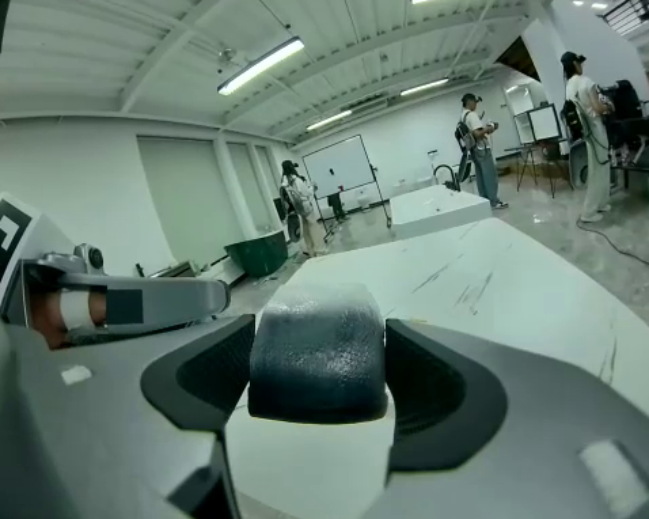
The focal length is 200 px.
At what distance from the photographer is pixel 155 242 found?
205.8 centimetres

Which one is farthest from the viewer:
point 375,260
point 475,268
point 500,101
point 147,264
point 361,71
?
point 500,101

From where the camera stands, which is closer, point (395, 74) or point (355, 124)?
point (395, 74)

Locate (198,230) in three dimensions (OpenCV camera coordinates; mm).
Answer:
(-1976, -400, 2908)

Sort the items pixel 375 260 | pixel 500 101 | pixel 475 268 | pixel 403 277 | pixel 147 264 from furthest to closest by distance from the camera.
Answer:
pixel 500 101
pixel 147 264
pixel 375 260
pixel 403 277
pixel 475 268

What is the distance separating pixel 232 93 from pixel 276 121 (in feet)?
6.067

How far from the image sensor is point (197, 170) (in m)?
2.905

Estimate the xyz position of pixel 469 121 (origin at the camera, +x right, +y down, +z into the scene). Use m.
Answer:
(2.021, -1.797, 2.053)

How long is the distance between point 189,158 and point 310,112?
2845 mm

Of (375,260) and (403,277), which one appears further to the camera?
(375,260)

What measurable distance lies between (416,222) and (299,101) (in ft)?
11.792

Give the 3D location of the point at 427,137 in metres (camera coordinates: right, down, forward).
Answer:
(2.507, -2.831, 4.054)

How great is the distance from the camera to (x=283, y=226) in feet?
15.640

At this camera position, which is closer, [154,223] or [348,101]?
[154,223]

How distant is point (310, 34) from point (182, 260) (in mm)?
3448

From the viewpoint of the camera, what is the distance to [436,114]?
12.240ft

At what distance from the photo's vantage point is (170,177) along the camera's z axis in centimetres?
244.3

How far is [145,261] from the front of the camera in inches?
75.97

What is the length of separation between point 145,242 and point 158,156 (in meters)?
1.356

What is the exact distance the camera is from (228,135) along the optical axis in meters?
3.395

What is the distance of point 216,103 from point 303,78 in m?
1.458

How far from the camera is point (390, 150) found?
440.4cm

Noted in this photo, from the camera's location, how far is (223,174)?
339.3cm
